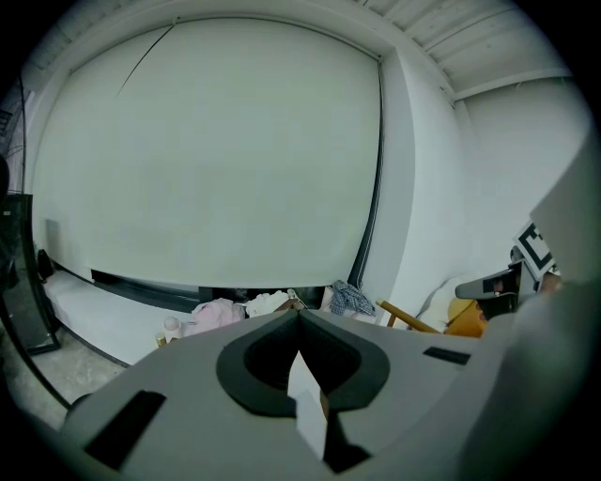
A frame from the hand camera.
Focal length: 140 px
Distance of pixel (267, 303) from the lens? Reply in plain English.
From where the picture was taken, pixel (267, 303) is about 24.7 in away.

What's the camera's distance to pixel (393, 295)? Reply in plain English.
Pixel (393, 295) sits 24.5 in from the camera.

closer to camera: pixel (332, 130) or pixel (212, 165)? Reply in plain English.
Between pixel (332, 130) and pixel (212, 165), the lens is nearest to pixel (212, 165).

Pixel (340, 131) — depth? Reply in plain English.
Looking through the camera, pixel (340, 131) is about 25.3 in away.

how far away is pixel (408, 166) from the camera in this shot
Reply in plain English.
The camera's distance to pixel (408, 166) comes out to 22.6 in.

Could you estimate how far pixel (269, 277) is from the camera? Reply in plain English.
Along the camera's viewing axis, pixel (269, 277) is 27.7 in out.

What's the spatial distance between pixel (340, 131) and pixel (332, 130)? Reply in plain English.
In the real scene, pixel (340, 131) and pixel (332, 130) are separated by 1.9 in, point to point.

